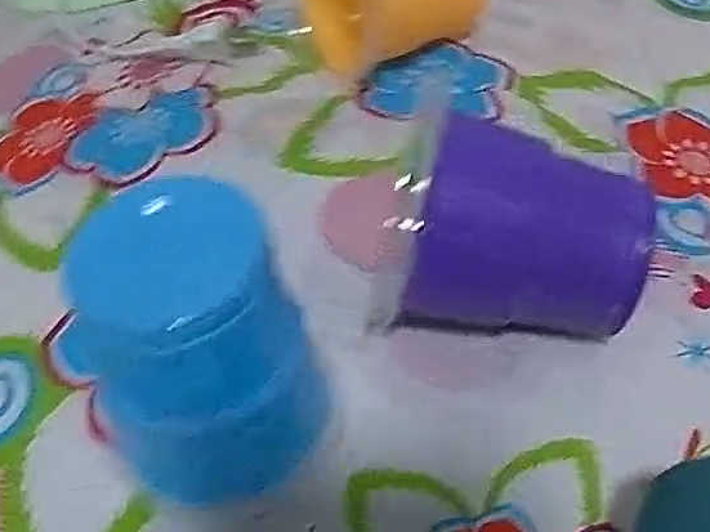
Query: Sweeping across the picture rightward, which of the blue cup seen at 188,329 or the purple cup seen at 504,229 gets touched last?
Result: The purple cup
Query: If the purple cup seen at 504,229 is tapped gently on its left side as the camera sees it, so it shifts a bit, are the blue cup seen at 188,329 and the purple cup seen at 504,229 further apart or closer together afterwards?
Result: Further apart
